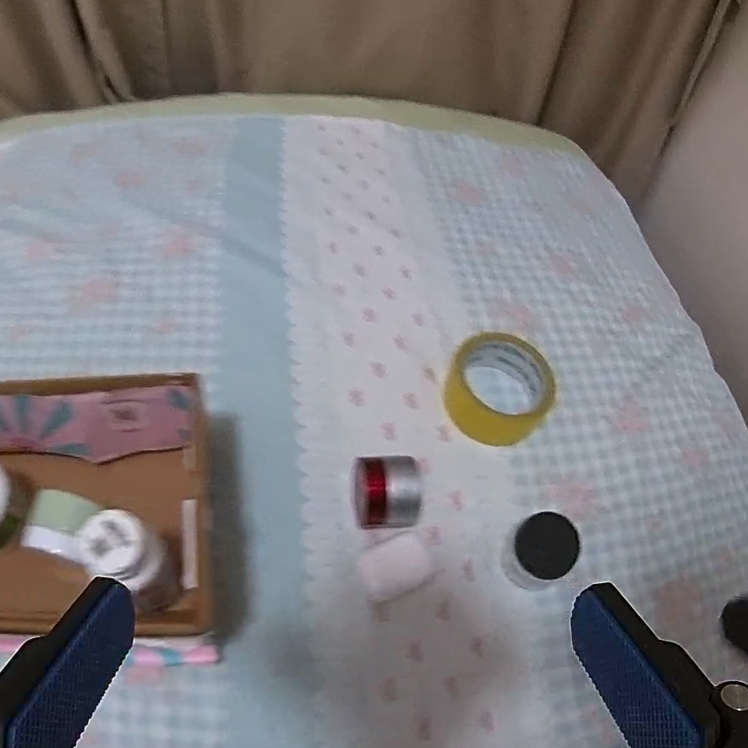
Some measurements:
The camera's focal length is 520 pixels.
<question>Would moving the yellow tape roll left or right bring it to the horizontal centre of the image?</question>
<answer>Left</answer>
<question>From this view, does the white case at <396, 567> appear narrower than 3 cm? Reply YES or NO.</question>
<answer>NO</answer>
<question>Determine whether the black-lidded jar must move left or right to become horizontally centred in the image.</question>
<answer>Left</answer>
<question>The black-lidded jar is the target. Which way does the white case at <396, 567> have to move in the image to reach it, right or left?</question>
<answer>Right</answer>
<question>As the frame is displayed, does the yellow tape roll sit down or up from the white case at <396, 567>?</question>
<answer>Up</answer>
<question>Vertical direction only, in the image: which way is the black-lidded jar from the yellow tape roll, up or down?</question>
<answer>Down</answer>
